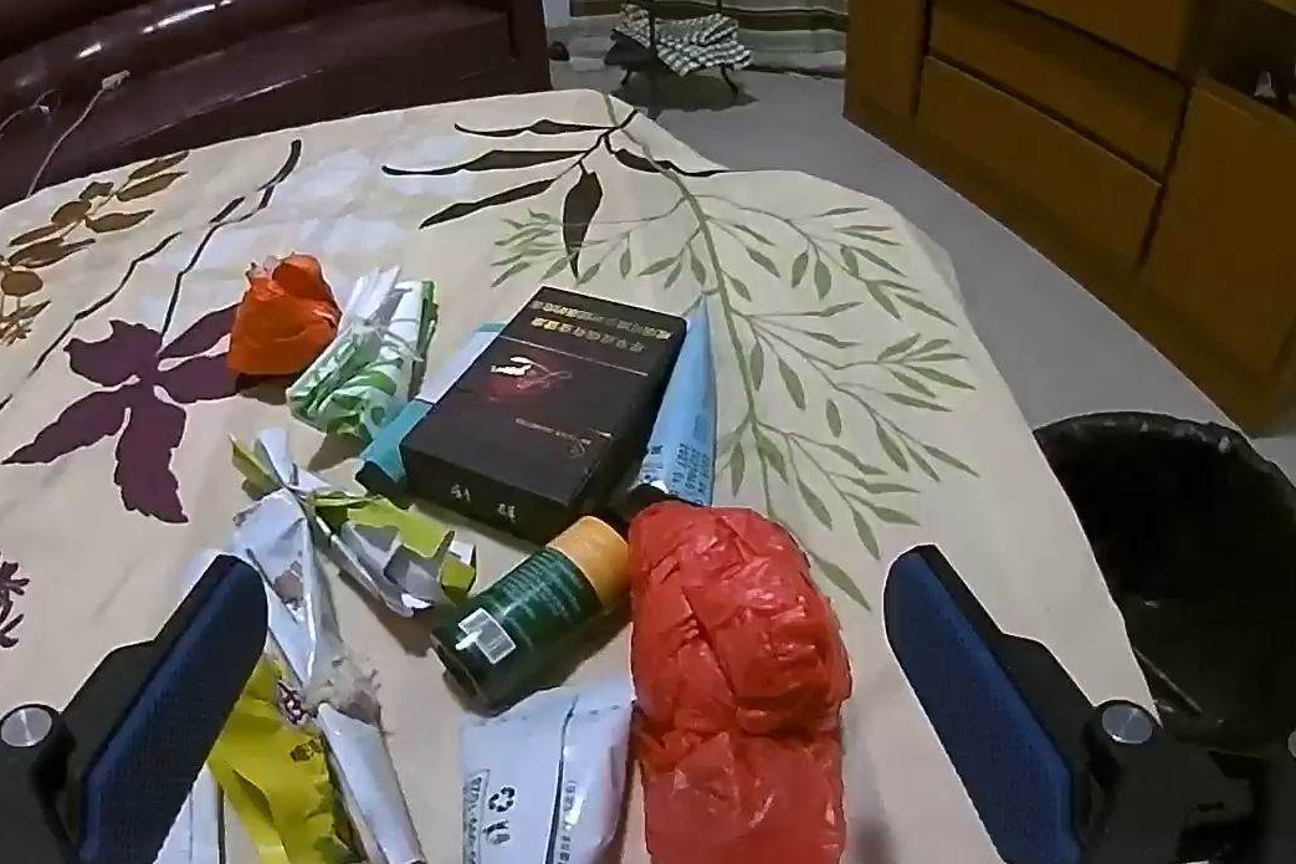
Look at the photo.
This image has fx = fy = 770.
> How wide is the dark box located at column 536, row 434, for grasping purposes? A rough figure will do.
59 mm
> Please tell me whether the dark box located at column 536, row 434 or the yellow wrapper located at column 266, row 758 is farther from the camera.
The dark box
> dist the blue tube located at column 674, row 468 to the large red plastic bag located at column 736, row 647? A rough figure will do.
82 mm
